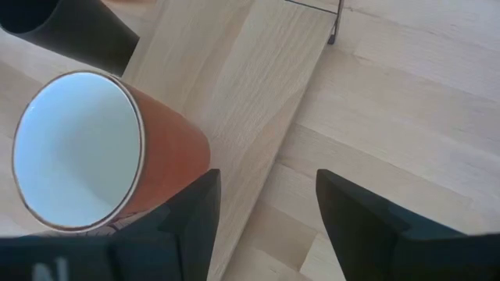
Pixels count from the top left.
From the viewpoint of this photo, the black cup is 0.243 m away.
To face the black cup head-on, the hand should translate 0.180 m to the left and 0.073 m up.
